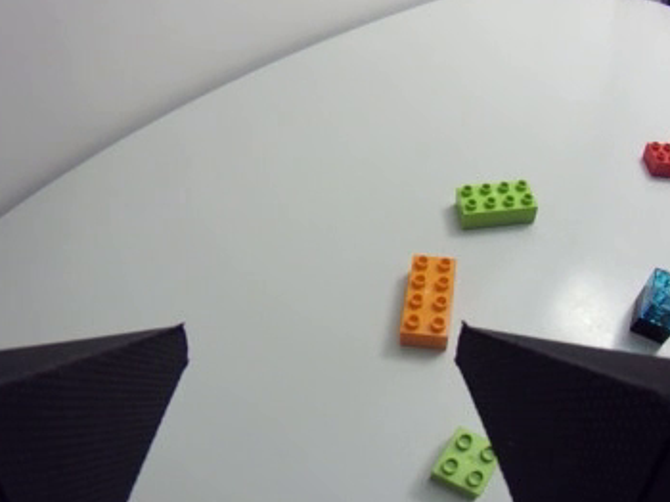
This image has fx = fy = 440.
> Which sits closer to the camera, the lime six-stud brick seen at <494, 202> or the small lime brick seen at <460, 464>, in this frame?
small lime brick
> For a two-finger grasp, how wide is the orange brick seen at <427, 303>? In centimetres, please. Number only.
3.1
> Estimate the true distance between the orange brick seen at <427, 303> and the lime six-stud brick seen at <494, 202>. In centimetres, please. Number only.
10.6
